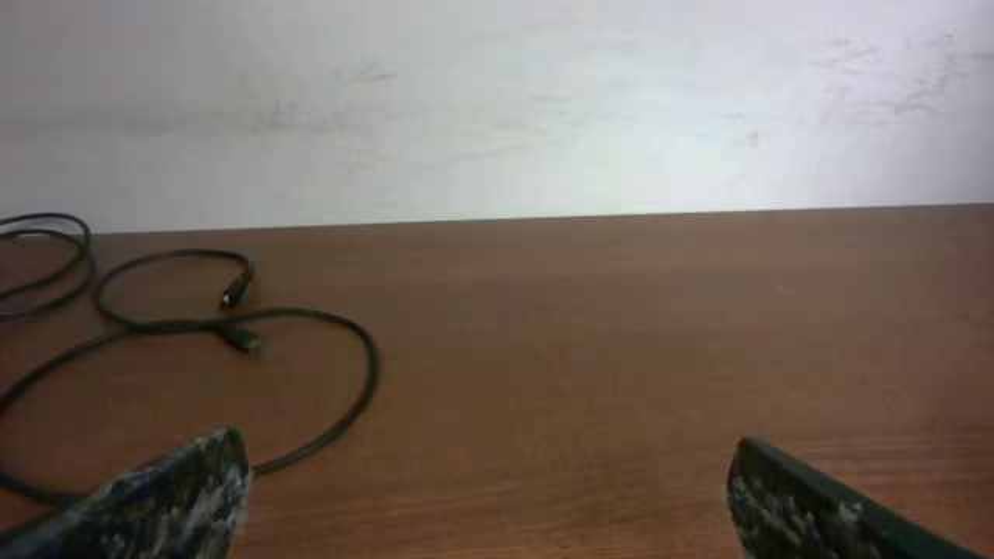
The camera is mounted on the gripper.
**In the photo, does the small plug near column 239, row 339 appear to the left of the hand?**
Yes.

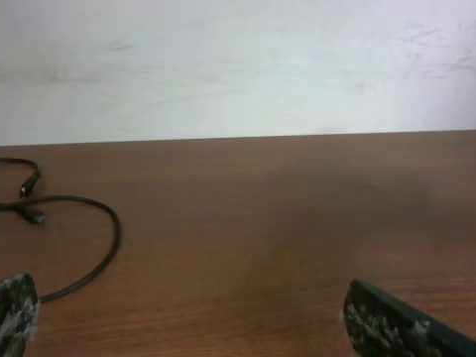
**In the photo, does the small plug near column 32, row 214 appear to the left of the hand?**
Yes.

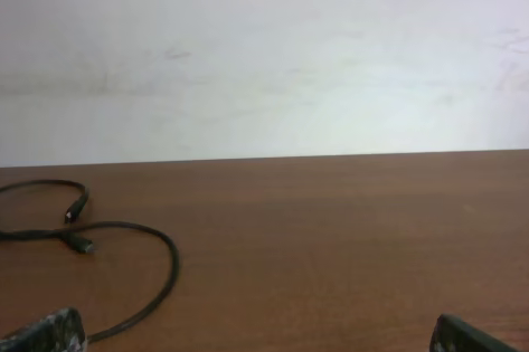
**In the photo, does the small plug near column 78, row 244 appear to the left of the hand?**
Yes.

